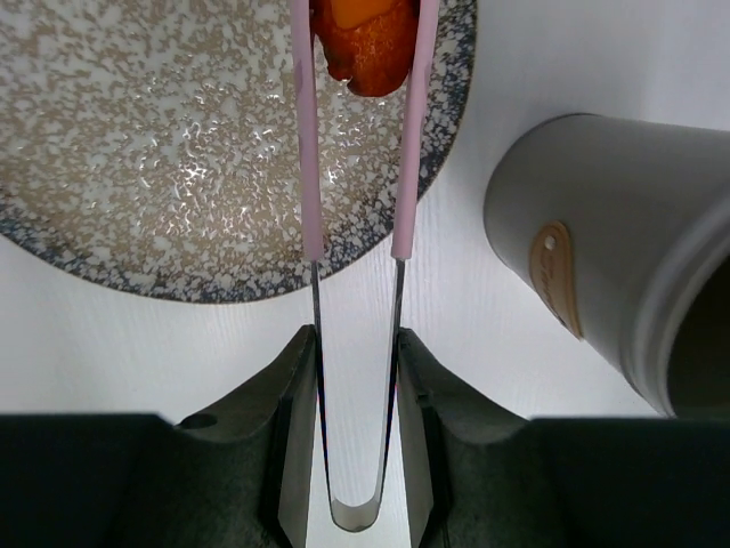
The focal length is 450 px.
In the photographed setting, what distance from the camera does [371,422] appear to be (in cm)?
33.0

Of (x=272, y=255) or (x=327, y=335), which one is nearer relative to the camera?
(x=272, y=255)

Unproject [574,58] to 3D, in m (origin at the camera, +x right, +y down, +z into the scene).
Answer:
(0.114, -0.120, 0.242)

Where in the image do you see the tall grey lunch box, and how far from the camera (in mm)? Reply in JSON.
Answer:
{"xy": [622, 252], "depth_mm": 153}

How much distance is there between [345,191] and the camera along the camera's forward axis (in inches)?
9.81

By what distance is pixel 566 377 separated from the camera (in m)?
0.333

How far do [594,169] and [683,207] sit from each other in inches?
2.16

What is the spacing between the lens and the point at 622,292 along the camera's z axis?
0.150 meters

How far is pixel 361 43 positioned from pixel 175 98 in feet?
0.476

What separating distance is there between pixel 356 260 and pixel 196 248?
0.091 meters

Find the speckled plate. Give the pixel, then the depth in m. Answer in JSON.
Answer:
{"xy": [148, 147], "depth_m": 0.229}

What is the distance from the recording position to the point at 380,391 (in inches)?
12.57

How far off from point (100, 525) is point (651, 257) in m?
0.157

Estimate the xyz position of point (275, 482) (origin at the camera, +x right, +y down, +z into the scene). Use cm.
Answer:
(-1.3, 2.9, 6.3)

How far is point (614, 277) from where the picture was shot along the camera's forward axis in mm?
155

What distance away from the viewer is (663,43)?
0.244 meters

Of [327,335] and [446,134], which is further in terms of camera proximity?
[327,335]

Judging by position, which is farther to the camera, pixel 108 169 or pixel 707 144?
pixel 108 169

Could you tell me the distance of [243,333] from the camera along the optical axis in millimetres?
288
